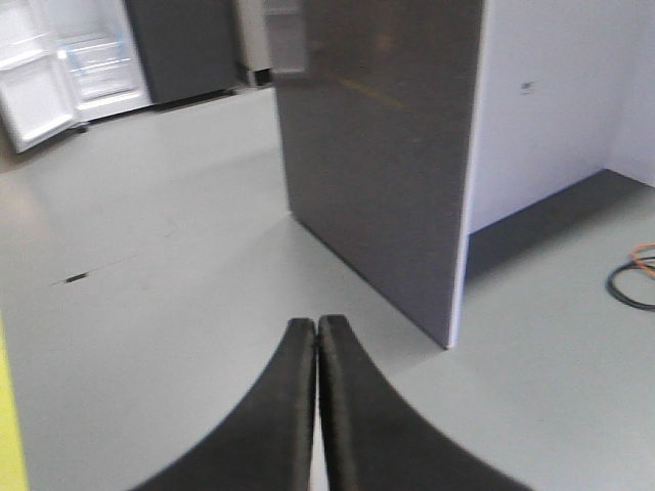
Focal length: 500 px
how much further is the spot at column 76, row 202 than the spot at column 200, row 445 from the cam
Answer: The spot at column 76, row 202 sits 189 centimetres further back.
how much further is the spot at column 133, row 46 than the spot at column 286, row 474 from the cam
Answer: The spot at column 133, row 46 sits 248 centimetres further back.
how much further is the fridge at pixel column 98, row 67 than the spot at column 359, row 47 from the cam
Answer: The fridge at pixel column 98, row 67 sits 141 centimetres further back.
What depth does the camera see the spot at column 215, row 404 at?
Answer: Approximately 116 centimetres.
